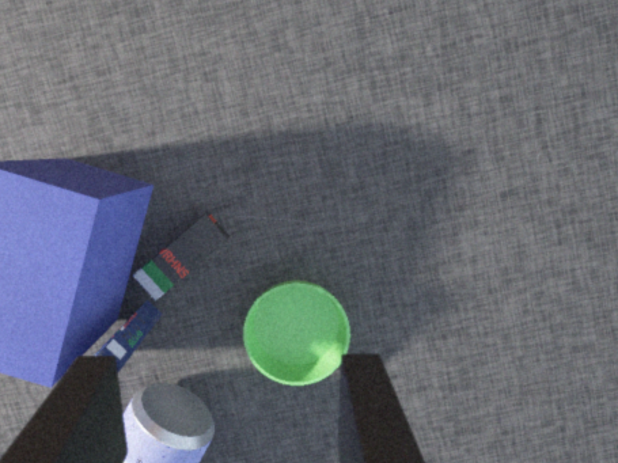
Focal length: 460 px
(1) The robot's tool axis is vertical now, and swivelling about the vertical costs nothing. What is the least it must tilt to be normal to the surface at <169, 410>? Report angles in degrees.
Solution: approx. 90°
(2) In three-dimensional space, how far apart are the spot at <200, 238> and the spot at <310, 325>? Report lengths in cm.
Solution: approx. 8.9 cm
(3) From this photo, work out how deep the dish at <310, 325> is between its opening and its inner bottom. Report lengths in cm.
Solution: approx. 1.6 cm
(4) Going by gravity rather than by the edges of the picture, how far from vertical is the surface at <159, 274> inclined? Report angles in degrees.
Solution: approx. 90°
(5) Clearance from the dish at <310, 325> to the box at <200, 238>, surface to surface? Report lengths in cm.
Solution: approx. 3.9 cm
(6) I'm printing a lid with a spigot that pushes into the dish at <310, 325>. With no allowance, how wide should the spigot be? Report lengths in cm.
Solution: approx. 6.1 cm
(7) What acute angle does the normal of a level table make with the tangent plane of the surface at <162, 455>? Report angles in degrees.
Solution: approx. 83°
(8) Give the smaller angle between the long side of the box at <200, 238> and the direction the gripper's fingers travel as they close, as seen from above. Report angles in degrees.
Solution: approx. 40°
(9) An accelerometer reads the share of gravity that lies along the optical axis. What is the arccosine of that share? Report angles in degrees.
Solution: approx. 11°
